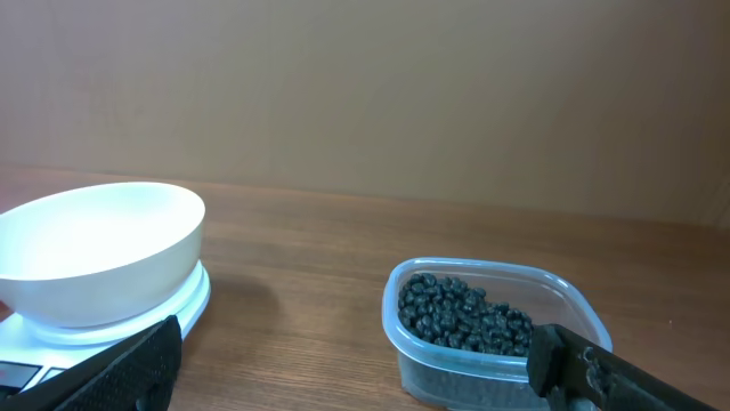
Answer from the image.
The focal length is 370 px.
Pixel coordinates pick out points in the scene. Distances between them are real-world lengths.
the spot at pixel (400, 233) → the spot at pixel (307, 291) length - 17.5 cm.
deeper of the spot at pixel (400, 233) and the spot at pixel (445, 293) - The spot at pixel (400, 233).
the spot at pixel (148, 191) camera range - 38.1 cm.
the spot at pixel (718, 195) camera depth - 57.3 cm.
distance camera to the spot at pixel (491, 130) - 57.3 cm.
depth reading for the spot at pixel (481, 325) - 29.0 cm.
